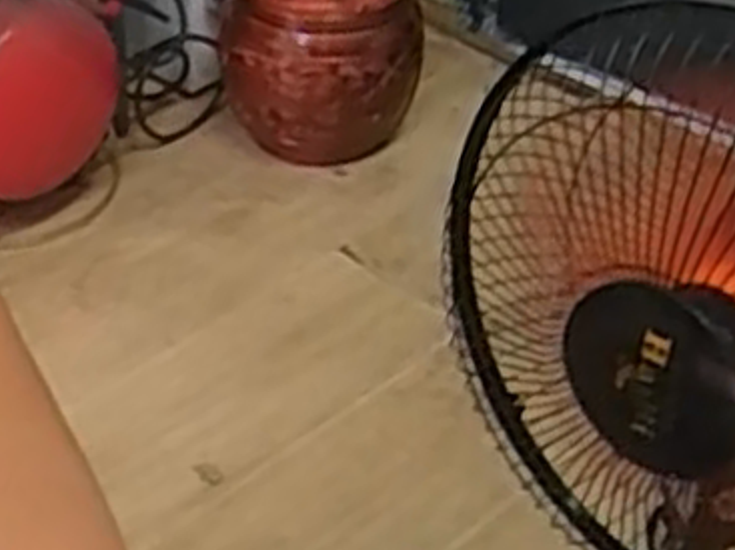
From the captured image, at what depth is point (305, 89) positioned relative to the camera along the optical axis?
160.2 centimetres

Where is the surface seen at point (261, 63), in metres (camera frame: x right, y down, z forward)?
(-0.124, -0.247, 1.629)

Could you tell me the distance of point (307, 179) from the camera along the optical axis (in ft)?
5.698

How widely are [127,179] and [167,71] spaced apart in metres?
0.186

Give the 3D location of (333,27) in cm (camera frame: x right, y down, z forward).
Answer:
(-3.9, -28.0, 158.5)

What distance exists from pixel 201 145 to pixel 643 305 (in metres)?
1.159

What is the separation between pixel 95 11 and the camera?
1536mm

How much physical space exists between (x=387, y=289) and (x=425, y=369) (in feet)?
0.459

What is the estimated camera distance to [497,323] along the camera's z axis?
896 millimetres

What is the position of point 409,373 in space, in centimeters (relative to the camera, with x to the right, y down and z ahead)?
(4.1, 9.9, 146.6)

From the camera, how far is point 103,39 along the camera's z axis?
1.543 meters

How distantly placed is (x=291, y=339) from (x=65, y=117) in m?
0.352

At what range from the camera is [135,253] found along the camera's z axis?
1598 mm

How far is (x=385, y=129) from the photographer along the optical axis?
1.701 metres

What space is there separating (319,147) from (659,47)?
1.028 metres

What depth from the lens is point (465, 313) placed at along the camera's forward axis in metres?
0.858

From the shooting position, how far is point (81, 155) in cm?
156.6

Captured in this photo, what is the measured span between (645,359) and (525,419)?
0.743 feet
